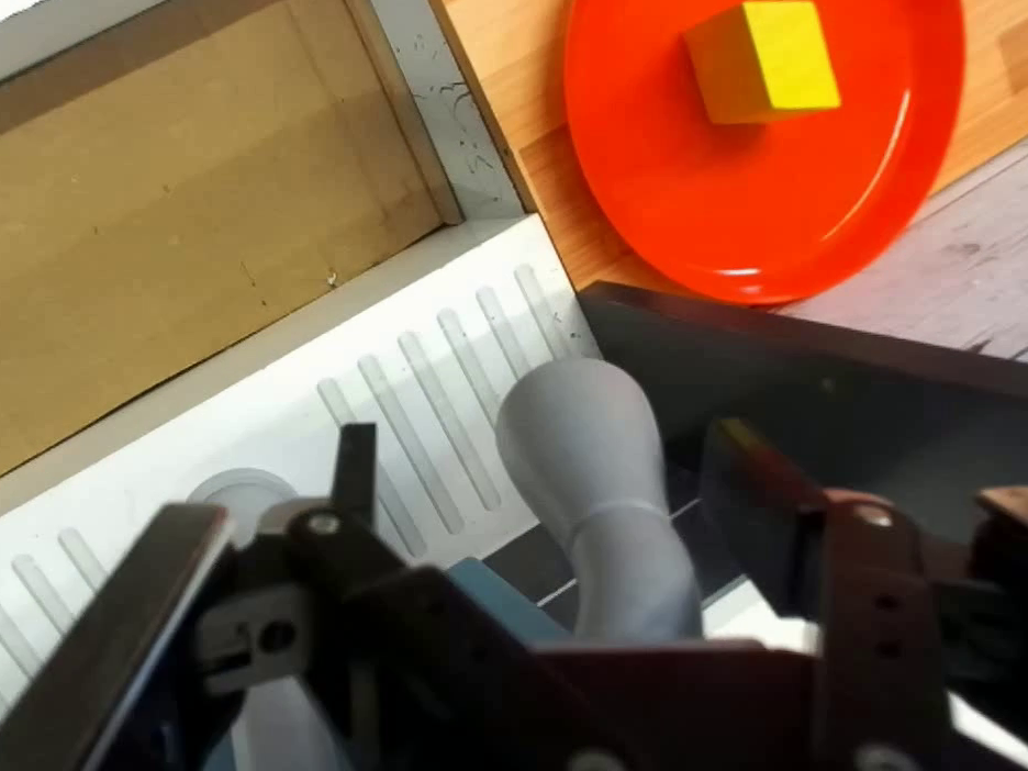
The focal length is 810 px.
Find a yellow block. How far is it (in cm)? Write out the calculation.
Location: (766, 63)
Opposite edges: (696, 80), (826, 45)
Apparent size = sqrt((826 - 696)**2 + (80 - 45)**2) = 135 px
True size ~ 4.7 cm
Depth = focal length * true size / apparent size = 810 * 4.7 / 135 = 28.2 cm
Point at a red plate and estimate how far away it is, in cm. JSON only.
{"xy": [766, 222], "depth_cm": 33.1}
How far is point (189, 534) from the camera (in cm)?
11.3
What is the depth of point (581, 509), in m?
0.156
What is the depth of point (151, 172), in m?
0.375
